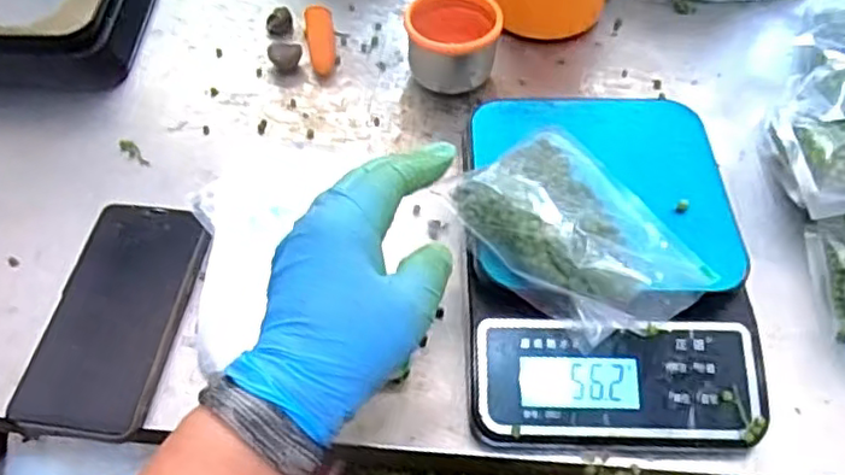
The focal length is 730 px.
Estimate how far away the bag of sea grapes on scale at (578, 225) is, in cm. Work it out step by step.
Opposite edges: (492, 161), (667, 321)
Real size across the line of sight ≈ 12.6 cm
Size in pixels = √((667 - 492)² + (321 - 161)²) = 237 px
Depth = focal length × real size / size in pixels = 730 × 12.6 / 237 = 38.8 cm
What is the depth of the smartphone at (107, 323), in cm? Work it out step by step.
Opposite edges: (169, 208), (63, 434)
Real size across the line of sight ≈ 15.0 cm
Size in pixels = √((169 - 63)² + (434 - 208)²) = 250 px
Depth = focal length × real size / size in pixels = 730 × 15.0 / 250 = 43.8 cm
